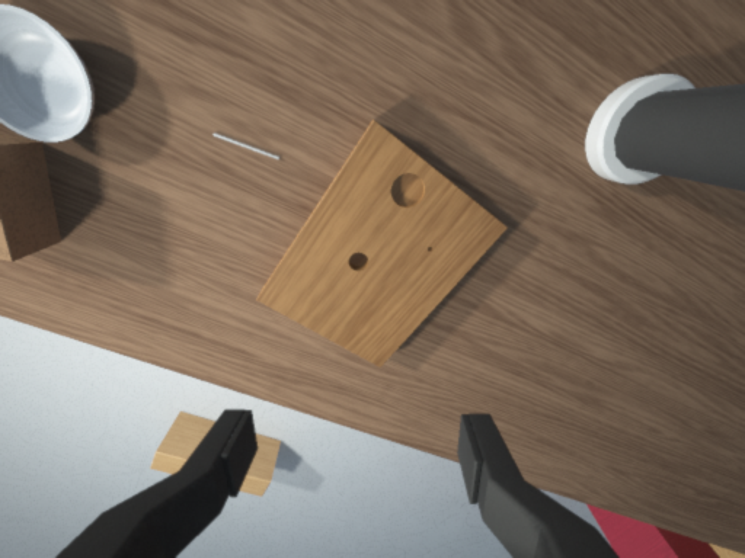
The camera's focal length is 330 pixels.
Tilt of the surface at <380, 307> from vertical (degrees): 90 deg
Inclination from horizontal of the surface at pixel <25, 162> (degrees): 90 deg
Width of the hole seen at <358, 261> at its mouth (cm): 2.0 centimeters
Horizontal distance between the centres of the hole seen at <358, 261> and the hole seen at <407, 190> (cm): 8.4 centimeters
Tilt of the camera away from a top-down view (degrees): 26 deg
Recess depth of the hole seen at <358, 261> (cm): 1.2 centimeters
